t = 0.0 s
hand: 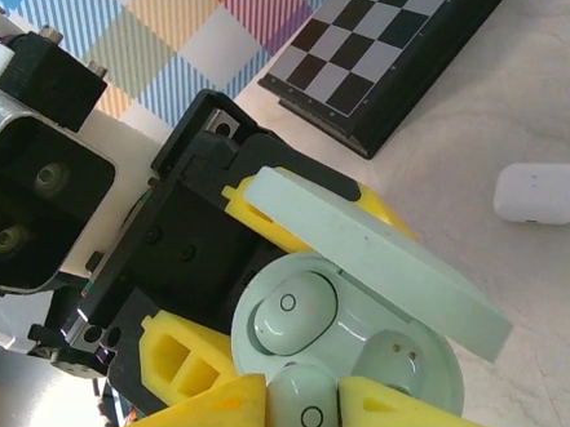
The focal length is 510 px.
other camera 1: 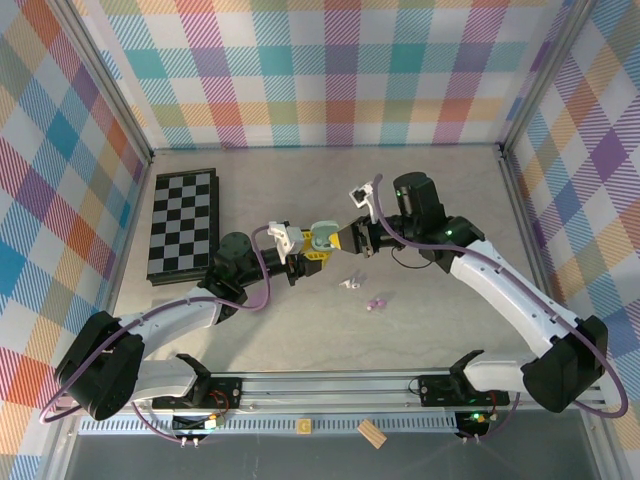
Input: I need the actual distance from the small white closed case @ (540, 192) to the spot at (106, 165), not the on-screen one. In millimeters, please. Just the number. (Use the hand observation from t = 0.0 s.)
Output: 309
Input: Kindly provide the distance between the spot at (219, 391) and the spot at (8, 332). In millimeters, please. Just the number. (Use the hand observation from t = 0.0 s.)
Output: 386
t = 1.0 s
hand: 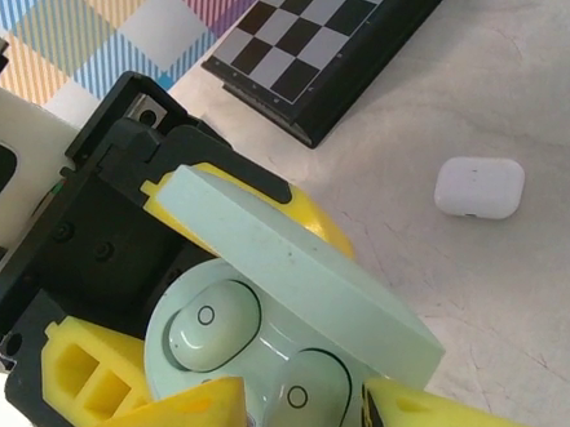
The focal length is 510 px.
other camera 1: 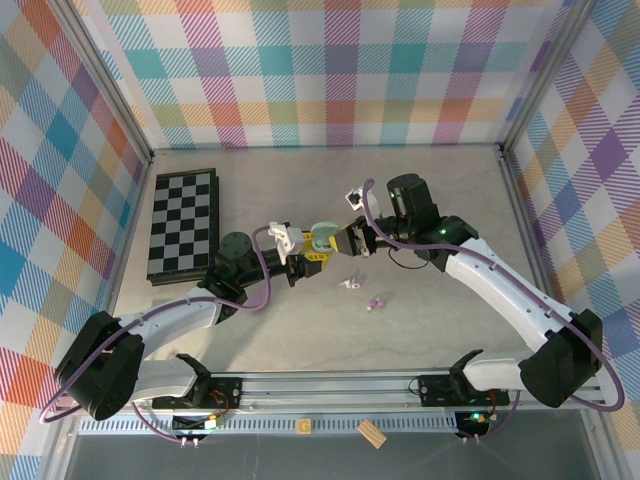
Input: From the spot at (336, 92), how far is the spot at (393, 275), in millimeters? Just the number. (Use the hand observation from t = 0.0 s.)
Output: 427
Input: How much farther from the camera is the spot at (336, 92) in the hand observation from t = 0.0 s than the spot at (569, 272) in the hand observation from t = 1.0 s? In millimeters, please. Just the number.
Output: 182
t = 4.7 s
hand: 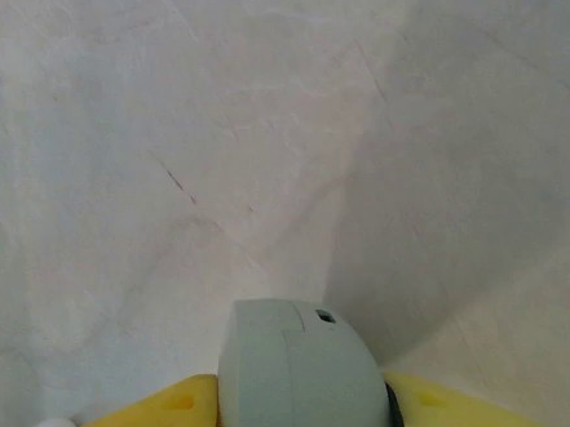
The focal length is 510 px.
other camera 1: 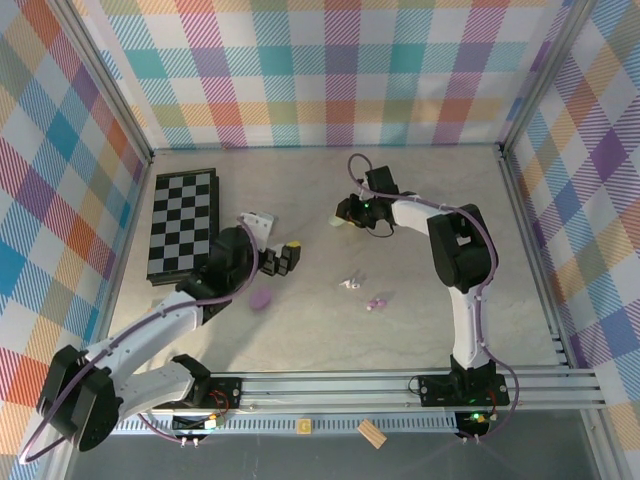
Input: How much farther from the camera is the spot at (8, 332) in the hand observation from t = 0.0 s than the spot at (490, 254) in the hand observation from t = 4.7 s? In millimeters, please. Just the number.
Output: 308
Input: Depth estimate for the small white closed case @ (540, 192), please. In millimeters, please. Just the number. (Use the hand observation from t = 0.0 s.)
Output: 347
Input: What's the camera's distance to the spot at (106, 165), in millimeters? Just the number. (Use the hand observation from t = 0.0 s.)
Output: 137
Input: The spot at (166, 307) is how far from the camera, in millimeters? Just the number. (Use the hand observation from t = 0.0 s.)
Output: 153
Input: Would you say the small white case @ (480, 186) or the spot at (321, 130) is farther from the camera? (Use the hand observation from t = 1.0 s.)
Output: spot at (321, 130)
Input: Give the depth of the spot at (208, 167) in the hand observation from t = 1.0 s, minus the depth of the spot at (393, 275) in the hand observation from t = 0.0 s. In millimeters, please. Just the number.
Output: 40
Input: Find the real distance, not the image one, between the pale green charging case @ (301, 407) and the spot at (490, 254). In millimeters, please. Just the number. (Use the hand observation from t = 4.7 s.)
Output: 46
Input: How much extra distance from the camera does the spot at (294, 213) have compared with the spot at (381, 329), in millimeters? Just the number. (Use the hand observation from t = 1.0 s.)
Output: 42
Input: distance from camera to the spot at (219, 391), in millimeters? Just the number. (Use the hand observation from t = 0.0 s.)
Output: 83
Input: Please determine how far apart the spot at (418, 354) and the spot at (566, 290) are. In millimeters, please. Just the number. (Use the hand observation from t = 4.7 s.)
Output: 34
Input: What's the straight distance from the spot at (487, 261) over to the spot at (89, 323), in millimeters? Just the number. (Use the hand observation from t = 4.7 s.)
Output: 174
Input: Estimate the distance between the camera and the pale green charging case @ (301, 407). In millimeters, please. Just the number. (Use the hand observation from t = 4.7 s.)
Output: 74
